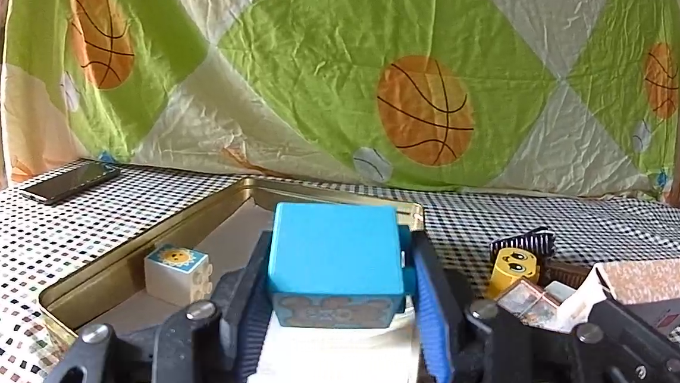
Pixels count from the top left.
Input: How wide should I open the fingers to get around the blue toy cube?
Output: Approx. 1.5 inches.
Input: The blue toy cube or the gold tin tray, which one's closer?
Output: The blue toy cube.
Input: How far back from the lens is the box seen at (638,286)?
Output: Approx. 4.2 inches.
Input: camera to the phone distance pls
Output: Approx. 13.9 inches.
